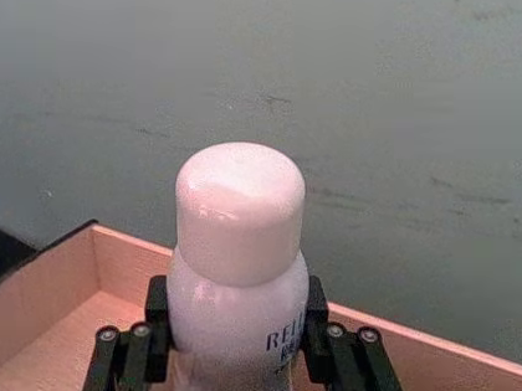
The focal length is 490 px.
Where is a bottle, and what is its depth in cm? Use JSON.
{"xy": [238, 276], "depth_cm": 12.3}
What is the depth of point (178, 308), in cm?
13.6
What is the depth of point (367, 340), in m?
0.135
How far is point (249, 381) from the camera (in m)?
0.138
